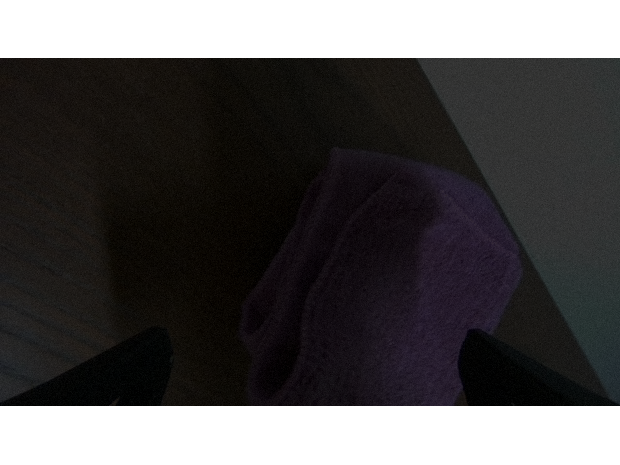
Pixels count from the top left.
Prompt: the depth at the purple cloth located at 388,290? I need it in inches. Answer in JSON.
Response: {"answer_in": 5.8}

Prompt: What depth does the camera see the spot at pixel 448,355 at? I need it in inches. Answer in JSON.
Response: {"answer_in": 6.8}

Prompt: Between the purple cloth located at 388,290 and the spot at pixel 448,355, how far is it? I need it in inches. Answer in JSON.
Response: {"answer_in": 2.5}

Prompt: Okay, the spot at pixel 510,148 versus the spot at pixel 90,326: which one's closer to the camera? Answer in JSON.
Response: {"answer": "spot at pixel 90,326"}

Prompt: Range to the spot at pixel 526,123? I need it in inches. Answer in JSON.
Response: {"answer_in": 10.5}

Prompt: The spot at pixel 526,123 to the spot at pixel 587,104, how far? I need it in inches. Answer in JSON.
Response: {"answer_in": 1.6}

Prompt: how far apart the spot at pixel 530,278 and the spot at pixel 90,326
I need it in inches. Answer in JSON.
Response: {"answer_in": 17.0}

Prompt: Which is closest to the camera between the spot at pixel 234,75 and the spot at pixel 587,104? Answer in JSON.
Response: {"answer": "spot at pixel 234,75"}

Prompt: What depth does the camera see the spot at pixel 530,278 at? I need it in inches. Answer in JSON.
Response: {"answer_in": 14.8}

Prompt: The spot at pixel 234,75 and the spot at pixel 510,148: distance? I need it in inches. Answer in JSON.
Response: {"answer_in": 10.1}

